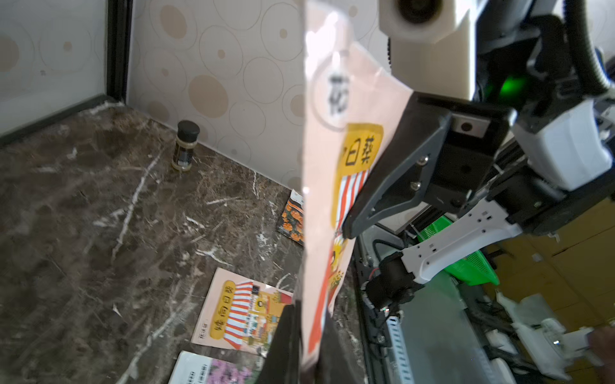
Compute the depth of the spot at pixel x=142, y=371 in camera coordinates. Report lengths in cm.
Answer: Approximately 26.7 cm.
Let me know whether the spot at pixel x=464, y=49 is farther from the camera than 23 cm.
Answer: No.
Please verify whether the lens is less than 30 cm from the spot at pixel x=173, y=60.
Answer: No.
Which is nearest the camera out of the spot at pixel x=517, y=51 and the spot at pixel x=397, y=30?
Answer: The spot at pixel x=397, y=30.
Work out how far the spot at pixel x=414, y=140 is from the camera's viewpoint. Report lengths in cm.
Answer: Approximately 12.3 cm.
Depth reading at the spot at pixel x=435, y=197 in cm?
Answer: Approximately 15.8 cm.
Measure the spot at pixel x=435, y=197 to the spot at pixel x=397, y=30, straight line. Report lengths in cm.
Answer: Approximately 10.7 cm.
